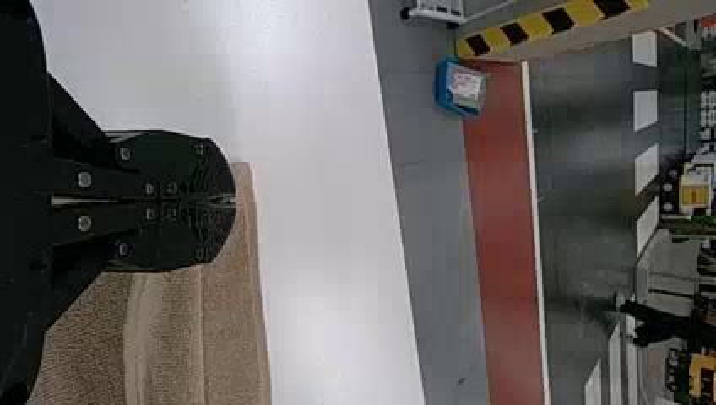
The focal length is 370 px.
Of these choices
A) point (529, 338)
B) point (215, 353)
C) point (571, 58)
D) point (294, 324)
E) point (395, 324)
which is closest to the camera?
point (215, 353)

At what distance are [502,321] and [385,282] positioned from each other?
229.4 cm

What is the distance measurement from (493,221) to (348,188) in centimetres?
209.6

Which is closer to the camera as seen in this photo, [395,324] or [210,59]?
[210,59]

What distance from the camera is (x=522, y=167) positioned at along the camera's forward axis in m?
2.547

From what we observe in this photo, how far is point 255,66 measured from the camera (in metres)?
0.278

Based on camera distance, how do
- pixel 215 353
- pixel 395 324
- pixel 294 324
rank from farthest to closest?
pixel 395 324 > pixel 294 324 > pixel 215 353

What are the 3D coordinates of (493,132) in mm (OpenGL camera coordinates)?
(831, 420, -2233)

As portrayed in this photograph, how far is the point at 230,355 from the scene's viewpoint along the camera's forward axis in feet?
0.828

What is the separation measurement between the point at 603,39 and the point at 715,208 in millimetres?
7021

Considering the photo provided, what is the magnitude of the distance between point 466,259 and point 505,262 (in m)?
0.496

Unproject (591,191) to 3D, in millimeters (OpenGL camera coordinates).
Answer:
(2420, 98, -3759)

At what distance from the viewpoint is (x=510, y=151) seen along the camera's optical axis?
94.48 inches

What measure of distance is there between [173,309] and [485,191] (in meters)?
2.133

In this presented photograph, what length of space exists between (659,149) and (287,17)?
8789 mm

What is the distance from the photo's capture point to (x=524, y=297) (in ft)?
8.536

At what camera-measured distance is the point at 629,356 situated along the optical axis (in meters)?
5.090

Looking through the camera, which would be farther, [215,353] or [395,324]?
[395,324]

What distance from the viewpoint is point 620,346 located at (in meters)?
4.819

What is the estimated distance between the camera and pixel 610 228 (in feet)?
14.275

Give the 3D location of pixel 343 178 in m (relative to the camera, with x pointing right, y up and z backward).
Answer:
(-0.013, 0.021, -0.338)

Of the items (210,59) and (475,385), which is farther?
(475,385)

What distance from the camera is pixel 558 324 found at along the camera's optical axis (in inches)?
123.06
